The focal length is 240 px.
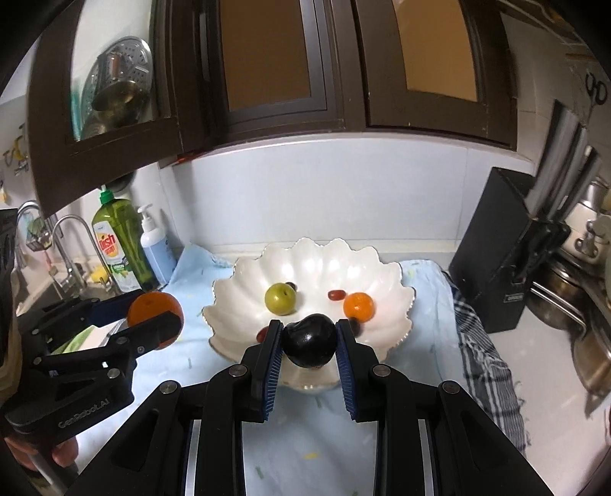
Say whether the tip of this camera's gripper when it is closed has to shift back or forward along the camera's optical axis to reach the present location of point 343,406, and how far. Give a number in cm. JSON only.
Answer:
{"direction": "forward", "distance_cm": 9.7}

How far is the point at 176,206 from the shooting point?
43.1cm

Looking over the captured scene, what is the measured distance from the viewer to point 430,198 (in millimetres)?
368

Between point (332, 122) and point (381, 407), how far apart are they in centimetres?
50.4

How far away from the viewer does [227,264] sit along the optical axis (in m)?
0.467

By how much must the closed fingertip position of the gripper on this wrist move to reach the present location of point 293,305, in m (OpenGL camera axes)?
(-0.023, -0.026, -0.216)

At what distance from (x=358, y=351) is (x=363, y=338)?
228 millimetres

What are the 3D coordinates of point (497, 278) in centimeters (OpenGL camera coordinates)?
(25.3, -2.1, -24.0)

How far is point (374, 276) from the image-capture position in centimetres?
36.2

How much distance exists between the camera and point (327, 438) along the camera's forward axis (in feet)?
0.643

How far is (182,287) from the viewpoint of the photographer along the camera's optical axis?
17.67 inches

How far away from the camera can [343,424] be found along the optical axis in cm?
20.8

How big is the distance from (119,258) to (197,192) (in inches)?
8.91

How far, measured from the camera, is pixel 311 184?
15.08 inches

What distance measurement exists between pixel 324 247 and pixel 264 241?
121 millimetres

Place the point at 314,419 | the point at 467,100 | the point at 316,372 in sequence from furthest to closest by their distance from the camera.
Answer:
the point at 467,100 → the point at 316,372 → the point at 314,419

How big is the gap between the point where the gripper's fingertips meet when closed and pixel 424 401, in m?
0.078

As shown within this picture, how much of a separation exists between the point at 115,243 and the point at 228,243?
0.831 feet

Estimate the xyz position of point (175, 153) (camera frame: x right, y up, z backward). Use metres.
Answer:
(-0.234, 0.192, -0.333)

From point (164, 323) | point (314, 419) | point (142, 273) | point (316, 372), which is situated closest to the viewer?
point (164, 323)

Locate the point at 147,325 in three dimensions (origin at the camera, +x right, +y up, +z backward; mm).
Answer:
(-98, -38, -115)

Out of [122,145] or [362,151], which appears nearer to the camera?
[122,145]

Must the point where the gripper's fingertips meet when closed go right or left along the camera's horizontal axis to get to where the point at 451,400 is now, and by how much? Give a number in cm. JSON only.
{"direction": "right", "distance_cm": 4.3}

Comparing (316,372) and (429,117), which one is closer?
(316,372)

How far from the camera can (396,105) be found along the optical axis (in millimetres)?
339

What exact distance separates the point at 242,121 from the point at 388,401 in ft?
1.863
